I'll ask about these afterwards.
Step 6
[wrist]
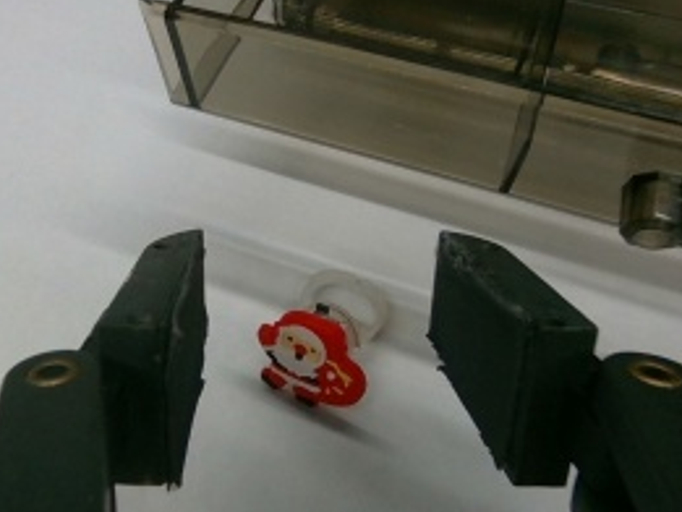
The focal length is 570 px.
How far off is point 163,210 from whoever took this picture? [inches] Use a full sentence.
The camera depth at point 163,210 is 6.1 inches.

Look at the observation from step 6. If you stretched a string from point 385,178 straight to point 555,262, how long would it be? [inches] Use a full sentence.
The actual distance between point 385,178 and point 555,262 is close to 2.0 inches.

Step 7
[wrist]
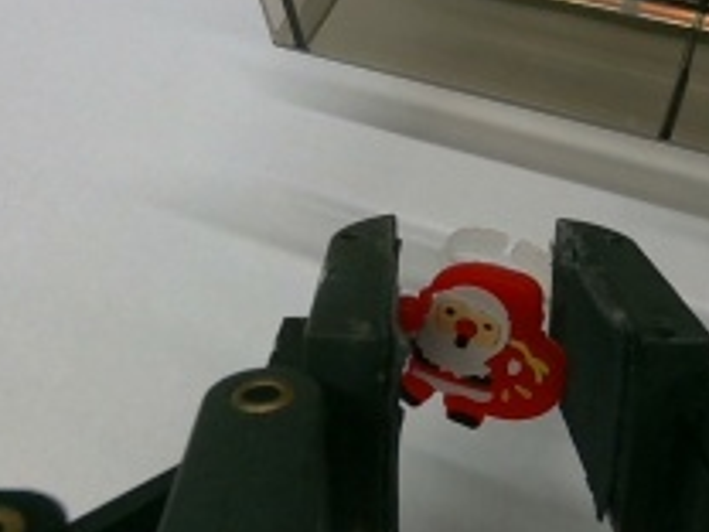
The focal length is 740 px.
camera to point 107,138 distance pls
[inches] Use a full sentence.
Looking through the camera, point 107,138 is about 7.3 inches away.

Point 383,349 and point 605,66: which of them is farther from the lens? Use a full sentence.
Looking at point 383,349 and point 605,66, the one further back is point 605,66.

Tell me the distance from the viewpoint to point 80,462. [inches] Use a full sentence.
Point 80,462 appears at a camera distance of 5.5 inches.

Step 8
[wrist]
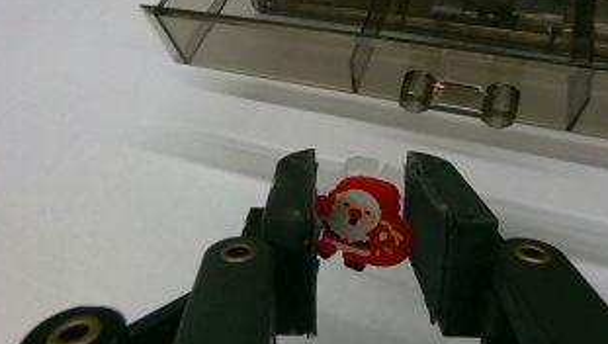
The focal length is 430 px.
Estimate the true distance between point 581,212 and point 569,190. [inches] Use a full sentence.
The actual distance between point 581,212 and point 569,190 is close to 0.4 inches.

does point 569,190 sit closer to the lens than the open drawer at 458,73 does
no

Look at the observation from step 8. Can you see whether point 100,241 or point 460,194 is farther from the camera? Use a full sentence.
Between point 460,194 and point 100,241, the one that lies farther from the camera is point 100,241.

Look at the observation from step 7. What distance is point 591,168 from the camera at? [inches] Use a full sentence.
The estimated depth of point 591,168 from the camera is 6.5 inches.

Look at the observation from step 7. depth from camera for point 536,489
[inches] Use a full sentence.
The camera is separated from point 536,489 by 5.0 inches.

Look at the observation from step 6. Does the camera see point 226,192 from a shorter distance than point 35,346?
no

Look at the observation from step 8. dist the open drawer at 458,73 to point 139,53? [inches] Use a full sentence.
Measured in 3D, the distance from the open drawer at 458,73 to point 139,53 is 7.0 inches.

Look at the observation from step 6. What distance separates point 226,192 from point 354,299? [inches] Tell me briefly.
Straight-line distance, point 226,192 to point 354,299: 1.9 inches.

